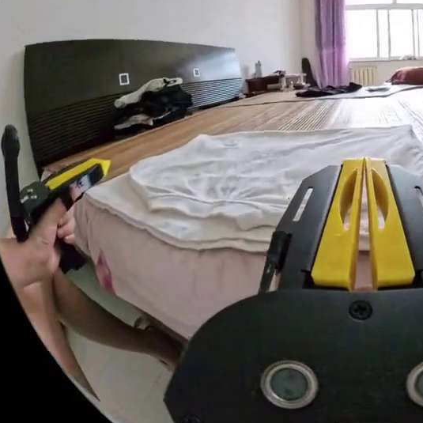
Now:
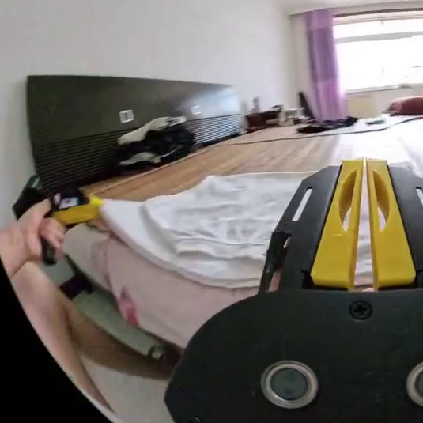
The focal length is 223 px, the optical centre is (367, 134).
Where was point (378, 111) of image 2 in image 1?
[382, 79]
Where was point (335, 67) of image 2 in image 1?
[342, 34]
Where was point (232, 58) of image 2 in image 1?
[236, 20]
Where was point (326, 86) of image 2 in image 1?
[332, 53]
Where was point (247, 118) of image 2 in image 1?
[247, 82]
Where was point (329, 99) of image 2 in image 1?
[333, 66]
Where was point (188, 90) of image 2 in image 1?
[189, 53]
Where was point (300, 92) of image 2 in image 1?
[304, 58]
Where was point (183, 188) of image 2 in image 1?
[172, 148]
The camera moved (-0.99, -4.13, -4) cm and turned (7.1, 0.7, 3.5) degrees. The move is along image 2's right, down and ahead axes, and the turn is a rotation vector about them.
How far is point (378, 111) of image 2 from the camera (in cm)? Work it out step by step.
Match in image 1: (382, 79)
Lens distortion: small
Corrected for the turn = (382, 79) rotated by (-7.1, -0.7, -3.5) degrees = (376, 107)
Shift in y = 107 - 111 = -4 px, too small to triangulate
Depth by eye ≈ 474.2 cm
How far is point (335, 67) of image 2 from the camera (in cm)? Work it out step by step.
Match in image 1: (342, 34)
Lens distortion: too large to triangulate
Depth by eye ≈ 446.1 cm
